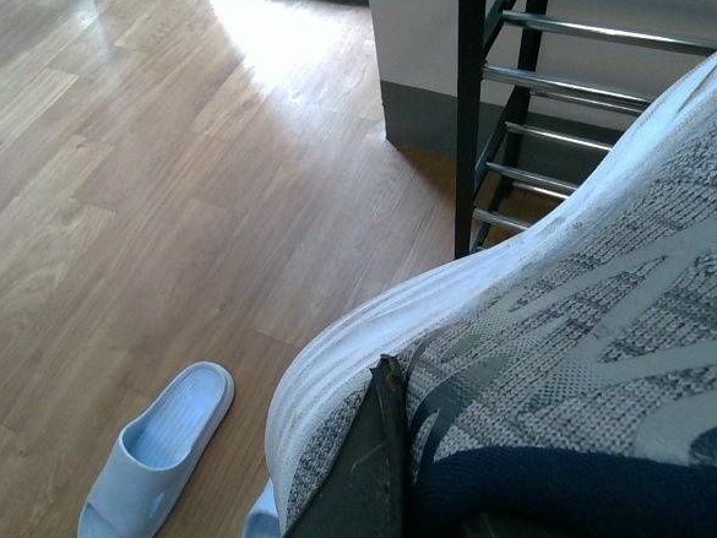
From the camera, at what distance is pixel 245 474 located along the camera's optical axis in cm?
63.0

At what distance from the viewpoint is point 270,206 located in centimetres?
87.4

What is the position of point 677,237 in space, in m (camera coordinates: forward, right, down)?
(0.087, 0.057, -0.006)

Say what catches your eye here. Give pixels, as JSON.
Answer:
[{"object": "slide", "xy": [153, 456]}]

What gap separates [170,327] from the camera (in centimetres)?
76.9

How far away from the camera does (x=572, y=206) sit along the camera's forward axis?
14.9cm

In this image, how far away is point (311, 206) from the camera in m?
0.860

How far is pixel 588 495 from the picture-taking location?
2.37 inches

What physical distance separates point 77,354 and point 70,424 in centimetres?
11.3

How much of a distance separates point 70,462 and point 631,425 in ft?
2.590

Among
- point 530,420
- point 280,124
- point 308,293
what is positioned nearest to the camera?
point 530,420

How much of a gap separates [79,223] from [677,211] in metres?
1.024

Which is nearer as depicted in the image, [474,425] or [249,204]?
[474,425]

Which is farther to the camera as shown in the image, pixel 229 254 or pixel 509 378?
pixel 229 254

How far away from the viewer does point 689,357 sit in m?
0.065

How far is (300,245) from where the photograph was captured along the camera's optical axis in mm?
817

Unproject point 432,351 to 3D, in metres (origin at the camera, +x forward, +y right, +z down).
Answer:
(0.096, 0.014, 0.016)

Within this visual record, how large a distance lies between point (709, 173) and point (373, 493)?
0.093m
